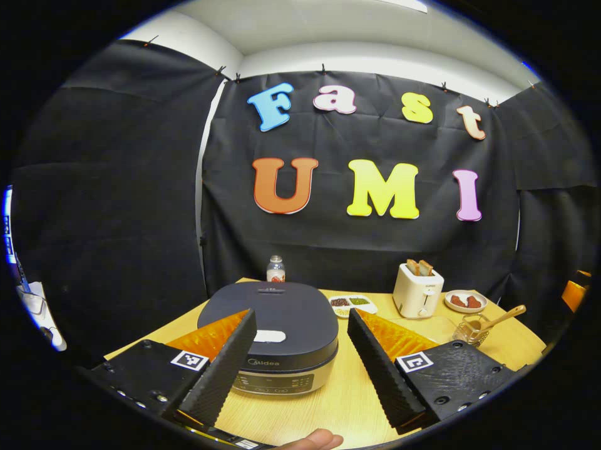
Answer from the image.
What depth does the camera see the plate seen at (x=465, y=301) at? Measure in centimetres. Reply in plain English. Close to 52.0 centimetres.
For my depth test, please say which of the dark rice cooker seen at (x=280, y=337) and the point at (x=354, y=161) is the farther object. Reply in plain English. I'd go with the point at (x=354, y=161).
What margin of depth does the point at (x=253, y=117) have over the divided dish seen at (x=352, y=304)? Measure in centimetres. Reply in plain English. Something like 25.2 centimetres.
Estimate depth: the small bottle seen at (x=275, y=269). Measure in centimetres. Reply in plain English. Around 64.5 centimetres.
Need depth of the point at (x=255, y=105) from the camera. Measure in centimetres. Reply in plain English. Approximately 89.1 centimetres.
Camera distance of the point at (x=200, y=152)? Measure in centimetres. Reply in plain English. Maybe 89.6 centimetres.
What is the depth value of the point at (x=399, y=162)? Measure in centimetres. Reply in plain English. Close to 78.6 centimetres.
